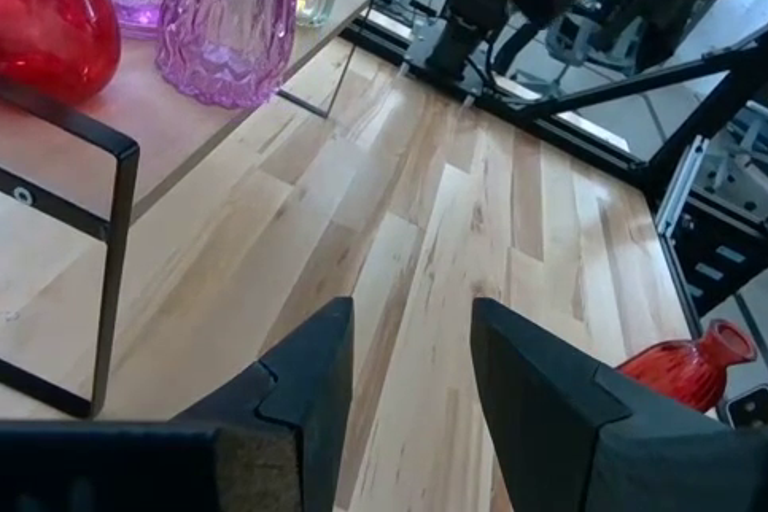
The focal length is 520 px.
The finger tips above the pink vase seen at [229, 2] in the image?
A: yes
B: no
B
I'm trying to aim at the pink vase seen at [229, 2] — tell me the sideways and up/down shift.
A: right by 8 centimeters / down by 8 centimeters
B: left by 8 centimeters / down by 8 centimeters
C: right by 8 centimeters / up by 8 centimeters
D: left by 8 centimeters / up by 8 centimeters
D
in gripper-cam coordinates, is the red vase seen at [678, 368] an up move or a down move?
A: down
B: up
A
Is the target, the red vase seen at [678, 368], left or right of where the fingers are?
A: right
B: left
A
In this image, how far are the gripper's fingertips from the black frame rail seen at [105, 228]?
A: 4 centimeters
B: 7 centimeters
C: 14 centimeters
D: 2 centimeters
C
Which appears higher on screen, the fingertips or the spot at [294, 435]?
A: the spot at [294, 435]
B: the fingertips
B
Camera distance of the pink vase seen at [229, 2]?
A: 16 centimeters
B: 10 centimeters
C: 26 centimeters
C
